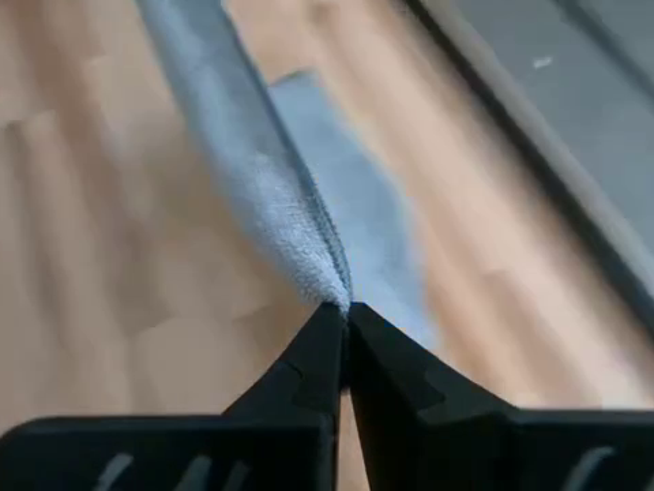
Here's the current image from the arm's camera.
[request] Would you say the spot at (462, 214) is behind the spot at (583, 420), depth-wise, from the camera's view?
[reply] yes
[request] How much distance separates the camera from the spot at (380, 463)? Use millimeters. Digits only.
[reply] 75
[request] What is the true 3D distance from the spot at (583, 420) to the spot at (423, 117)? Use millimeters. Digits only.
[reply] 409
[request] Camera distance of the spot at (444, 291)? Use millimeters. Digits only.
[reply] 352
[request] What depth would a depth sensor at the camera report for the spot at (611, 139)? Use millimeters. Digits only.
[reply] 1528
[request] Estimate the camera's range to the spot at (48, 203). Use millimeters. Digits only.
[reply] 350
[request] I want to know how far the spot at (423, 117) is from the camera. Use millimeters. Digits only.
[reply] 416
